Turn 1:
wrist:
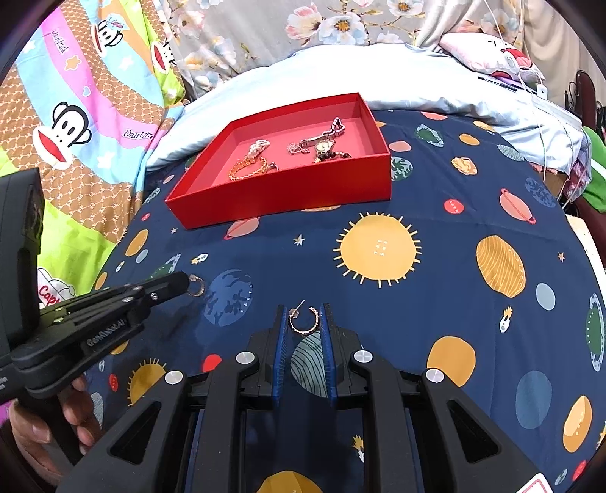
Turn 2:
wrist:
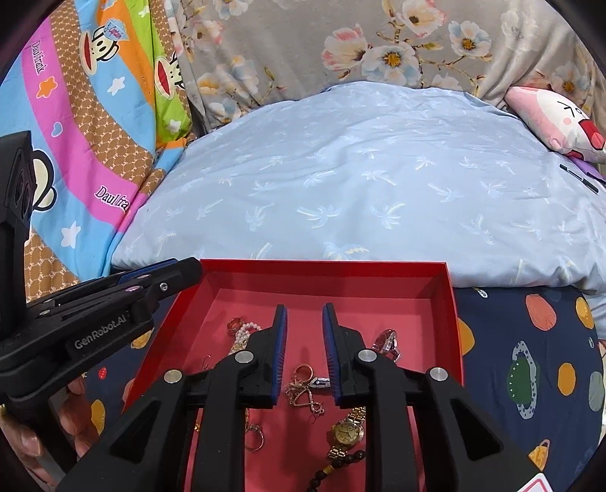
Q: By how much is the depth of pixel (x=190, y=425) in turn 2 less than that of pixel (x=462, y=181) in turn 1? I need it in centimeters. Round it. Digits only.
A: 15
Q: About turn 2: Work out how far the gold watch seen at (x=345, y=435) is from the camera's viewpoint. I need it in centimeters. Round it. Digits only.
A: 12
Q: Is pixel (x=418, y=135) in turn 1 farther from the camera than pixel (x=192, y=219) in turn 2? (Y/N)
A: N.
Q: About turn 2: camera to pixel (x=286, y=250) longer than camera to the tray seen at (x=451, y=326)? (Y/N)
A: Y.
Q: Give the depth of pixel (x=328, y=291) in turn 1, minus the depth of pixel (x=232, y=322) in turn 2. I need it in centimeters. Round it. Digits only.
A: -5
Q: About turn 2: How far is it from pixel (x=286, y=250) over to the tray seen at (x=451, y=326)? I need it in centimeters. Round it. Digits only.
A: 16
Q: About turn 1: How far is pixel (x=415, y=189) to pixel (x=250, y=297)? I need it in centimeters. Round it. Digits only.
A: 18
